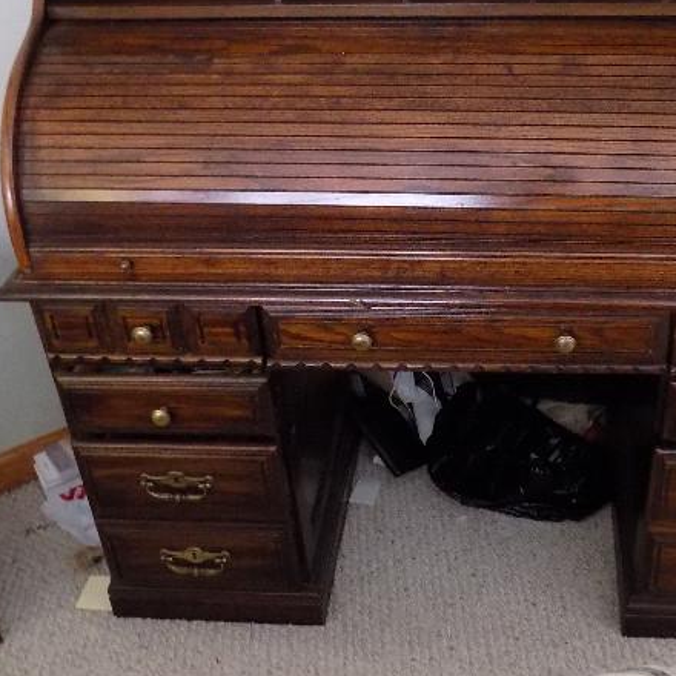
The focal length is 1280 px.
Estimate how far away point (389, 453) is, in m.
2.351
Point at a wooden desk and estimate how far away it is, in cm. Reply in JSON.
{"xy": [478, 206], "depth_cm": 165.3}
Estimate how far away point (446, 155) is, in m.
1.647
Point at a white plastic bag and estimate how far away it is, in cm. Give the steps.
Pixel: (65, 493)
Endpoints: (48, 447), (86, 546)
Size in the image = √((86 − 48)² + (546 − 447)²) = 106 px
Actual size ≈ 18.3 cm
Depth = focal length × actual size / size in the image = 1280 × 18.3 / 106 = 221.0 cm
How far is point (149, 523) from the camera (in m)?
1.967
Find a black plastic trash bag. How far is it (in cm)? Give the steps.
Pixel: (515, 457)
Endpoints: (435, 424), (609, 497)
Size in the image = √((609 − 435)² + (497 − 424)²) = 189 px
Actual size ≈ 33.5 cm
Depth = focal length × actual size / size in the image = 1280 × 33.5 / 189 = 226.9 cm
